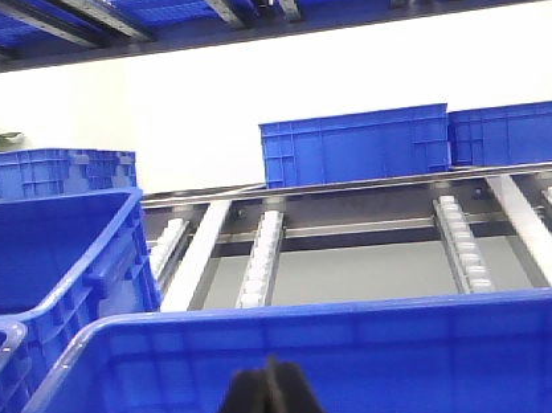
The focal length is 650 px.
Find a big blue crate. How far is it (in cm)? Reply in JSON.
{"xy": [385, 143], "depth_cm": 151.6}
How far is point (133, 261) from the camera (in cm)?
76.7
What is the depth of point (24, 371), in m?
0.519
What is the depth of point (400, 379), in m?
0.505
